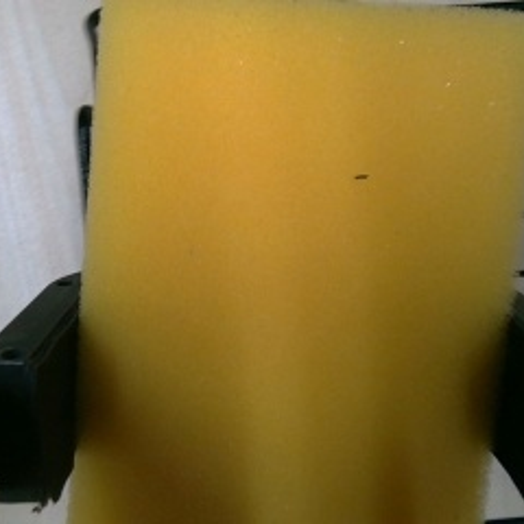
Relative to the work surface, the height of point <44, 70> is 0.0 inches.
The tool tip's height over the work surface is 2.3 inches.
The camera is 6.7 inches above the work surface.
